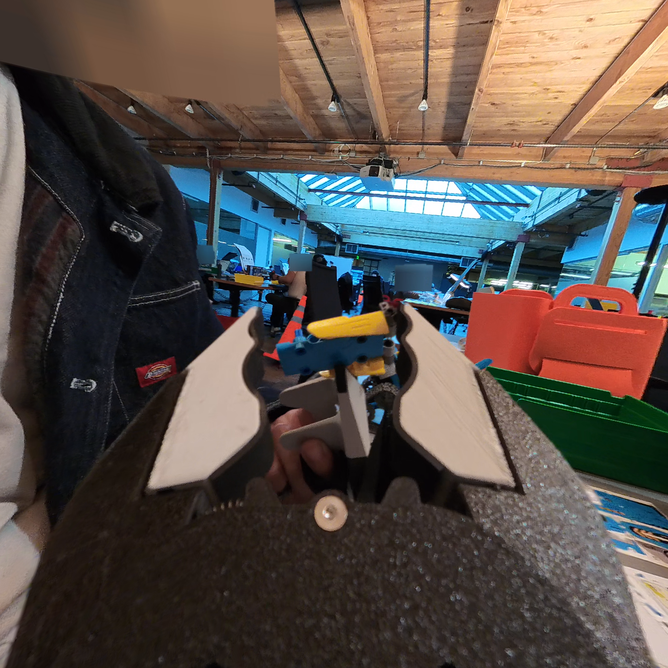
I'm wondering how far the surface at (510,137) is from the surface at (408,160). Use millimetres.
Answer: 1529 millimetres or so.
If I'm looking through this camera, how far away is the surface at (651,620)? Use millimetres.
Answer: Estimated at 238 millimetres.
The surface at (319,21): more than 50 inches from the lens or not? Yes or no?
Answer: Yes.
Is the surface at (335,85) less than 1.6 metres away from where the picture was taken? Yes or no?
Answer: No.
